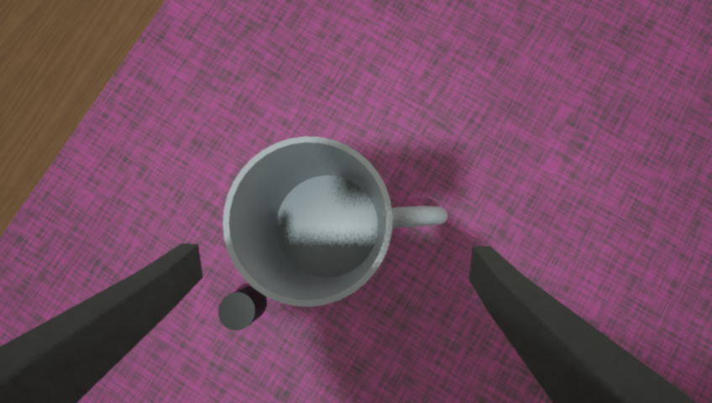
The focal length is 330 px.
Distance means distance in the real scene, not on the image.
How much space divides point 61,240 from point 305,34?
25.4 cm

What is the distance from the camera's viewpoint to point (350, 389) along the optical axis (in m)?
0.24

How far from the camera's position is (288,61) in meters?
0.27

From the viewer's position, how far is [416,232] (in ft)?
0.84

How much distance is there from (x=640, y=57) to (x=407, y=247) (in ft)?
0.80

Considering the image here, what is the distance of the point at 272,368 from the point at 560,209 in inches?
9.85

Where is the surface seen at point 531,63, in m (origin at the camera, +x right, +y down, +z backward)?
(0.143, -0.112, -0.269)

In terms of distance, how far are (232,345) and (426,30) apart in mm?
292

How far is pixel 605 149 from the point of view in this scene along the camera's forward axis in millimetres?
260

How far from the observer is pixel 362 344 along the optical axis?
0.812 ft

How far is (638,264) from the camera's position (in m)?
0.25

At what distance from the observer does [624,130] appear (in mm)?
261

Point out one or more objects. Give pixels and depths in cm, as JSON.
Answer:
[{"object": "mug", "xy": [312, 221], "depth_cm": 25.4}, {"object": "cap", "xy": [242, 308], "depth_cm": 22.4}]

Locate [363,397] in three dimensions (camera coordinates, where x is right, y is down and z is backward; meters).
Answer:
(0.005, 0.144, -0.243)

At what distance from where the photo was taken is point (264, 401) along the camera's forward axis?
0.24 m
